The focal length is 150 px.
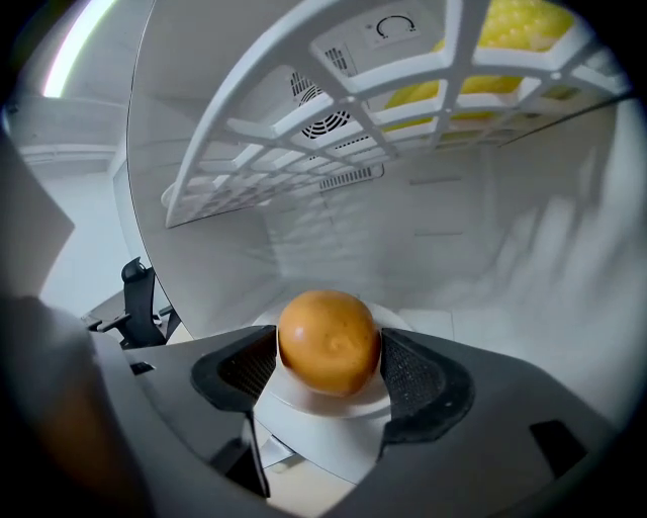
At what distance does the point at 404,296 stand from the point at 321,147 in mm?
180

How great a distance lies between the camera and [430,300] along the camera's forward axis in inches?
5.89

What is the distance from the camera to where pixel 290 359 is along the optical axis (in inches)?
3.02

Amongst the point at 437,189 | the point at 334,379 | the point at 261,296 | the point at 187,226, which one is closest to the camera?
the point at 334,379

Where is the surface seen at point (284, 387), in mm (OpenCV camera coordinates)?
(-31, 101, 94)

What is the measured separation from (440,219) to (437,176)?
0.046 meters

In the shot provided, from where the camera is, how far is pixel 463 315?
11.4 cm

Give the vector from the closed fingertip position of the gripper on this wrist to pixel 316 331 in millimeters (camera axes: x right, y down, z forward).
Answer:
(3, -14, -32)

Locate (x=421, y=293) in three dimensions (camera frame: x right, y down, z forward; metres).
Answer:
(0.116, 0.046, 0.164)

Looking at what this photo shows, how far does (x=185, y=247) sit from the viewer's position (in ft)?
0.553

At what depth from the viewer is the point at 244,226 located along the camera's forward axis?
0.245 metres

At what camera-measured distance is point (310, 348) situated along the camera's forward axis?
73 mm

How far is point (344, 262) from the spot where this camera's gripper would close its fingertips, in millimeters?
132

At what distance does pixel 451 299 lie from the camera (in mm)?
137

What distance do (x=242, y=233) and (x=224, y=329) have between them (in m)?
0.158

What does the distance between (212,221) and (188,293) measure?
11.3 cm

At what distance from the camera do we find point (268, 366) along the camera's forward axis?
0.245ft

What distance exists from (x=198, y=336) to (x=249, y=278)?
0.124 metres

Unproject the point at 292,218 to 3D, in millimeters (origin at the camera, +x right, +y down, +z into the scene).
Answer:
(-54, -63, 246)

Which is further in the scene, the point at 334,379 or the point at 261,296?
the point at 261,296

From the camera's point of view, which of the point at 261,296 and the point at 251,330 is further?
the point at 261,296

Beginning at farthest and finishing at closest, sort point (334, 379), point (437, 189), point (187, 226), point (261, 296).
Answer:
point (261, 296) > point (187, 226) > point (437, 189) > point (334, 379)

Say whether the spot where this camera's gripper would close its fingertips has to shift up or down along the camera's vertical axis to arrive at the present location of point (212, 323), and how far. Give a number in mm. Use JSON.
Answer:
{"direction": "down", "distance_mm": 50}

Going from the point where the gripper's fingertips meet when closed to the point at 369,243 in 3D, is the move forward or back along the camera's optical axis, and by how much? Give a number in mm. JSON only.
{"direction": "forward", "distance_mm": 90}

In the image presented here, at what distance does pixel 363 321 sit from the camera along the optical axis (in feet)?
0.270

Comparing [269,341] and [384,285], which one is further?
[384,285]

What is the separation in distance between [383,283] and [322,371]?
158mm
